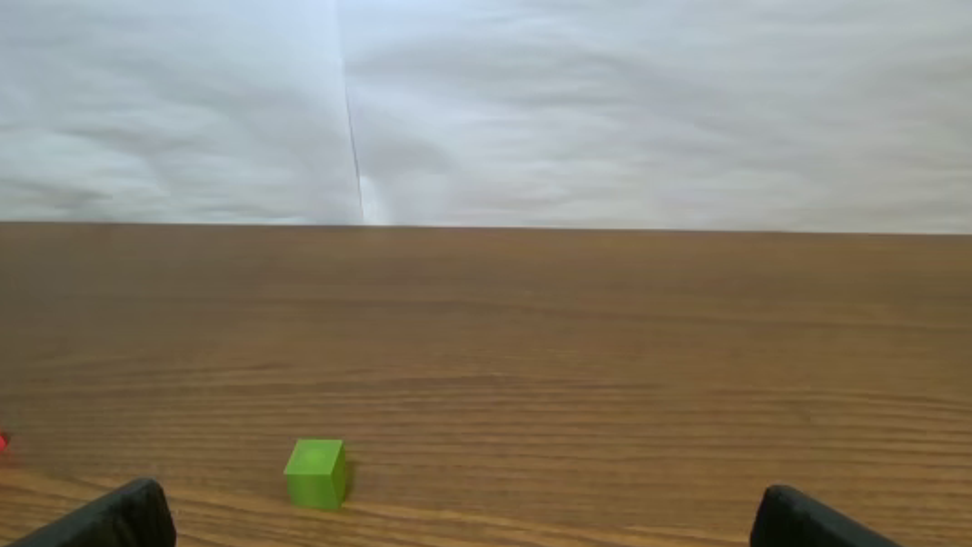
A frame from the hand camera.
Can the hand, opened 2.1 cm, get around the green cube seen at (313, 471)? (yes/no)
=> no
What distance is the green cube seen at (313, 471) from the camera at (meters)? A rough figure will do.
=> About 0.32 m.
